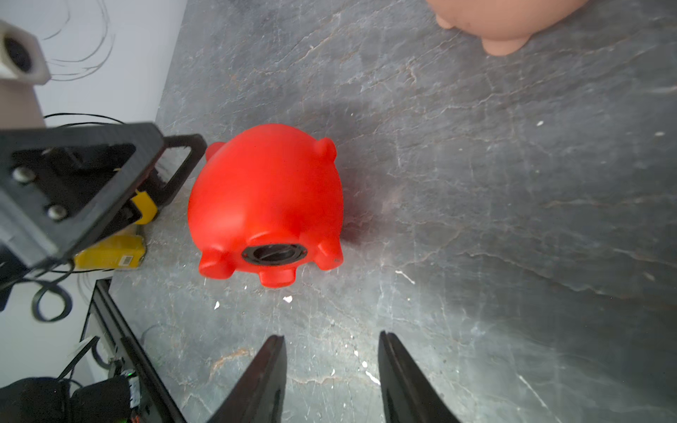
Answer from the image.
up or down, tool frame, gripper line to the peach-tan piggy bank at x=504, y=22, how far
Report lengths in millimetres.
up by 115
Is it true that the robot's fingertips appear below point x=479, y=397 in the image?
no
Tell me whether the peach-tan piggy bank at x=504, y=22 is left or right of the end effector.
right
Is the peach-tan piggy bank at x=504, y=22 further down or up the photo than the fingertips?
up
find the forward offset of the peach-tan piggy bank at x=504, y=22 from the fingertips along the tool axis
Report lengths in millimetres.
91
